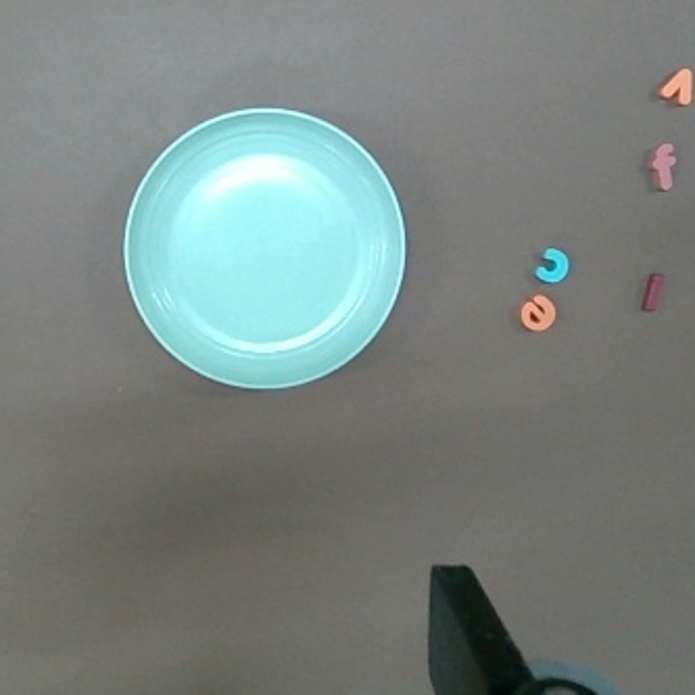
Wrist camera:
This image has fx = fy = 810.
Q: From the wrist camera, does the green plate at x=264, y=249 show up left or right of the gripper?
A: right
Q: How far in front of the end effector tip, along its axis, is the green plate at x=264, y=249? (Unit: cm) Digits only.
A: 42.9
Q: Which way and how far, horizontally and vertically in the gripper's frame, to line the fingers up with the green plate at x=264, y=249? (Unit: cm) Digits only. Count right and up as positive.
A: 2.4, 4.6
